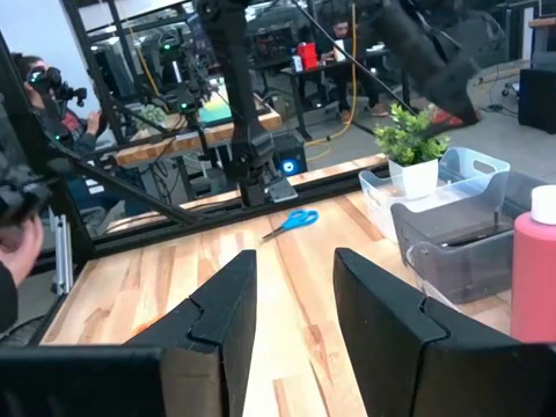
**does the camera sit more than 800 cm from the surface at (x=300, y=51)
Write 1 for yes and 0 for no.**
0

